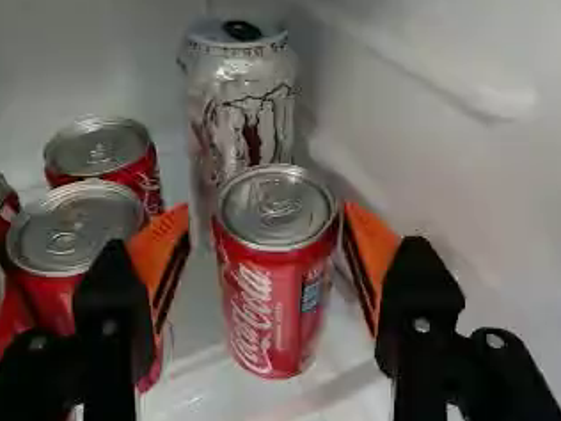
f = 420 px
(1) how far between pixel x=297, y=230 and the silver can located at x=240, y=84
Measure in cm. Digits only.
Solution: 7.7
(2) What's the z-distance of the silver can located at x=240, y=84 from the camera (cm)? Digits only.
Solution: 20.1
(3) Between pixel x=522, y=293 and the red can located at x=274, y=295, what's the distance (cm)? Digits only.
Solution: 9.4
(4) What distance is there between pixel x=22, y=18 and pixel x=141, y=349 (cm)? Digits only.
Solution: 27.2
